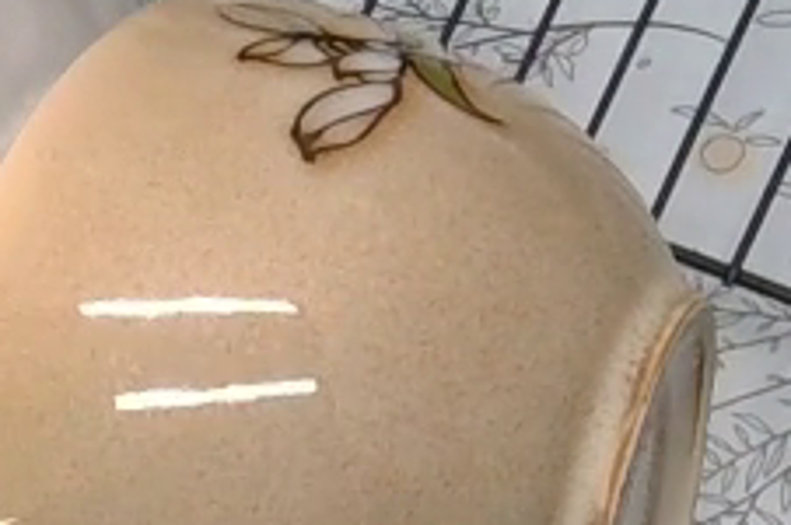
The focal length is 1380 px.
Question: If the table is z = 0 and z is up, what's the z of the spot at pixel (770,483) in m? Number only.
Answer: 0.000

